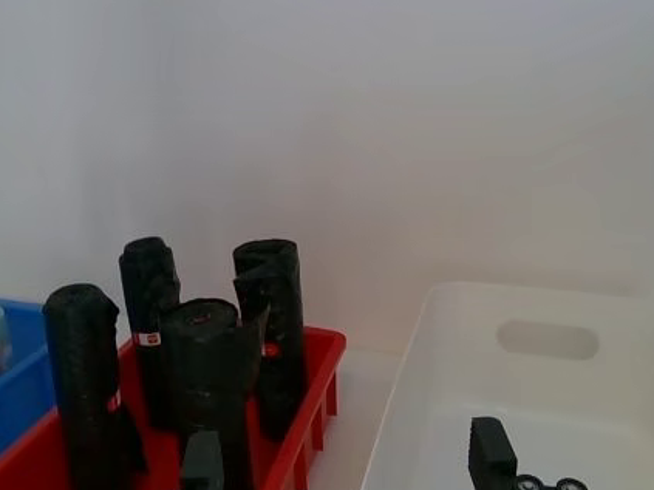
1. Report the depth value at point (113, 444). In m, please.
About 0.395 m
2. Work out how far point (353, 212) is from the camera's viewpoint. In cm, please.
About 57.4 cm
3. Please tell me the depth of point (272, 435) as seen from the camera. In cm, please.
About 47.6 cm
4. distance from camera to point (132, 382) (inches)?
About 19.3 in
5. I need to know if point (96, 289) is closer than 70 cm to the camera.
Yes
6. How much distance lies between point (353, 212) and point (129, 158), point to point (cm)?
About 23.8 cm
